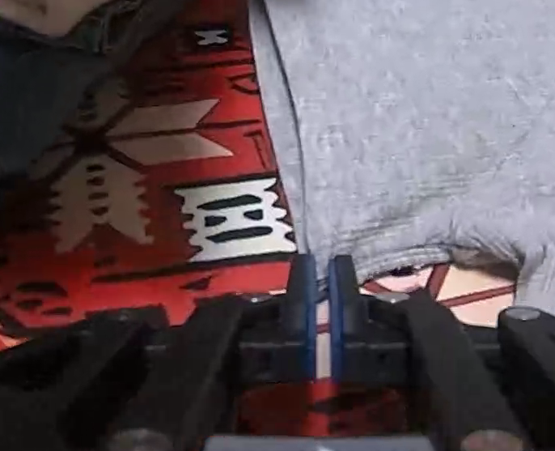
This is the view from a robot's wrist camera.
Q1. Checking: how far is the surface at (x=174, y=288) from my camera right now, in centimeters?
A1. The camera is 18 cm from the surface at (x=174, y=288).

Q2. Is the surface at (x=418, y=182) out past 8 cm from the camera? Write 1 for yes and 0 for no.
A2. 1

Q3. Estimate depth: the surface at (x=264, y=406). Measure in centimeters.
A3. That's 16 cm.

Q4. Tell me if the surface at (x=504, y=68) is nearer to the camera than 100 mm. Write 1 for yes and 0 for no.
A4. 0

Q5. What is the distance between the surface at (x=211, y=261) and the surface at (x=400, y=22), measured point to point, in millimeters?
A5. Roughly 139 mm in a straight line.

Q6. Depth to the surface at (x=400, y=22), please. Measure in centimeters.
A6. I'd estimate 25 cm.

